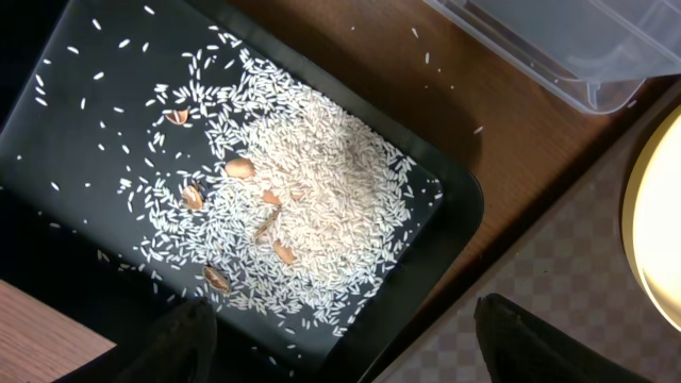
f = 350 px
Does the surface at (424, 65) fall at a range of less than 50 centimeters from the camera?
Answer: Yes.
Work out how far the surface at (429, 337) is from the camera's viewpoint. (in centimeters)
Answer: About 23.2 centimeters.
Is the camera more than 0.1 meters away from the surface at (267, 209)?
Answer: Yes.
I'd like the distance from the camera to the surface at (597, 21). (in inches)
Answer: About 6.3 inches.
